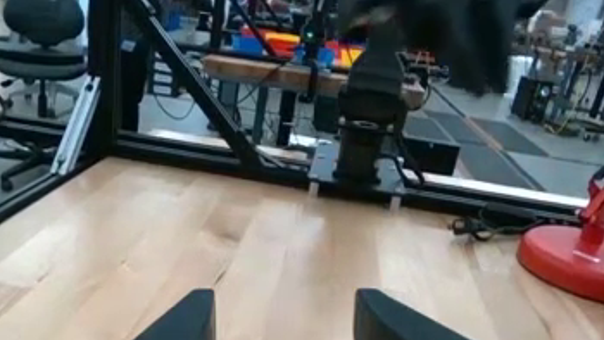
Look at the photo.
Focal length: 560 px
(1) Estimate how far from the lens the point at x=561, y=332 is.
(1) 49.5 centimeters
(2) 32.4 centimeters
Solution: 1
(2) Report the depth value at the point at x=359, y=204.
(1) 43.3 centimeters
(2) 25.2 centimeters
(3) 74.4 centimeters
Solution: 3
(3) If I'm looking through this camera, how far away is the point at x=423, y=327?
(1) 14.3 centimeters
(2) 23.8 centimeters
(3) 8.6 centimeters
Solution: 3
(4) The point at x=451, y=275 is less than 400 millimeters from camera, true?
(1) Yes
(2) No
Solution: 2
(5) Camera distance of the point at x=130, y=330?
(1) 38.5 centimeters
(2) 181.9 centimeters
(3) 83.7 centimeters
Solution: 1
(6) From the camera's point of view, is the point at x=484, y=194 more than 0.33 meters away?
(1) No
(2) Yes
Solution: 2
